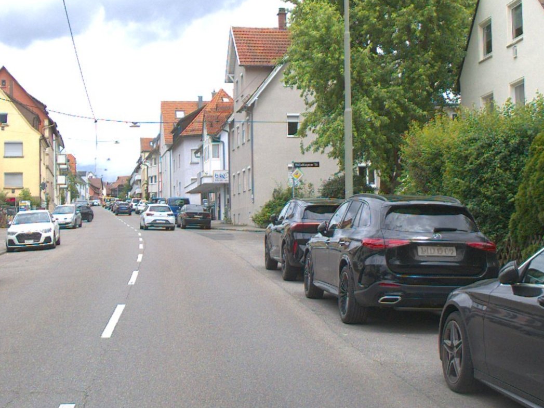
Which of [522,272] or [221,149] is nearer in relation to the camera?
[522,272]

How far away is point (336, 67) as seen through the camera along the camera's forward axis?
1331 inches

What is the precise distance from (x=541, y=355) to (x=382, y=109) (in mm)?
30579

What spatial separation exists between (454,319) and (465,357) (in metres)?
0.31

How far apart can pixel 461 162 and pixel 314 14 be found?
1627 cm

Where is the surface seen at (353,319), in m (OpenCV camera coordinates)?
(1.04, 1.40, 10.81)

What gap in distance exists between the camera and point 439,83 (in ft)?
121

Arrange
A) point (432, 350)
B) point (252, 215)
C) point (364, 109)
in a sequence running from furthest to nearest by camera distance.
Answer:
point (252, 215)
point (364, 109)
point (432, 350)

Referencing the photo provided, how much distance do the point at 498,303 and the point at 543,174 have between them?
9872 mm

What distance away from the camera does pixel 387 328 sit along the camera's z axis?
10.4 m

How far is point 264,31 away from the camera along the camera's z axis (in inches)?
2193

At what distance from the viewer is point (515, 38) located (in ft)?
103

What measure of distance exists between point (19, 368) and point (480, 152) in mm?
12533

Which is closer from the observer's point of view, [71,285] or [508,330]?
[508,330]

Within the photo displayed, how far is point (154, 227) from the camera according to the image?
46189 millimetres

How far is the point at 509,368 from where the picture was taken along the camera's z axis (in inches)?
265

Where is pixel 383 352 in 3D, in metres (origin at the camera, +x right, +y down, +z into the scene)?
(1.12, 1.43, 8.55)

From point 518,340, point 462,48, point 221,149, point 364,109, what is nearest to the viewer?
point 518,340

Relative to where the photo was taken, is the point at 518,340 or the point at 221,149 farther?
the point at 221,149

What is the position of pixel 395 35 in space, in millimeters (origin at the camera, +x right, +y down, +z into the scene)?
(5005, -6500, 34158)

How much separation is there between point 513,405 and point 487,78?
28320 millimetres

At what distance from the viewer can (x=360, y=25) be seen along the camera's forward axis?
124 feet

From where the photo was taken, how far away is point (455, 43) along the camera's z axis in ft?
120
